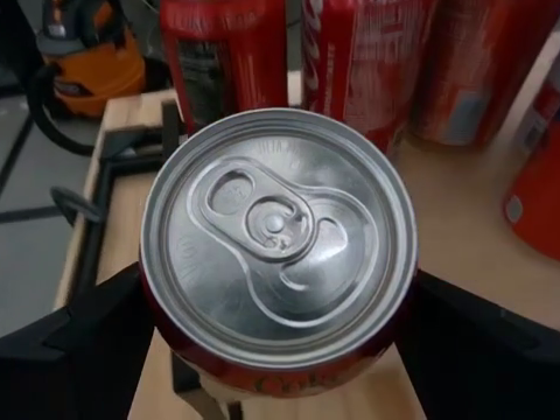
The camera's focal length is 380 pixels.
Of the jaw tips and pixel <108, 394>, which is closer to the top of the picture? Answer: The jaw tips are closer to the top edge than pixel <108, 394>.
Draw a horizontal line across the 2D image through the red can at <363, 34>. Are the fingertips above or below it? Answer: In the 2D image, the fingertips are below the red can at <363, 34>.
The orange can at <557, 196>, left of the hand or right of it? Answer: Going by the photo, right.
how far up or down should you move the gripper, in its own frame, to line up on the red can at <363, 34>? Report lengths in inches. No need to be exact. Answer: Move 3 inches up.
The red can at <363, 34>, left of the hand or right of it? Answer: Going by the photo, right.
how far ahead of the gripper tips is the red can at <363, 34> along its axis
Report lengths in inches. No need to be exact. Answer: Still 4 inches.
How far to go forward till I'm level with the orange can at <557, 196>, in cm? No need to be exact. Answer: Around 7 centimetres forward.
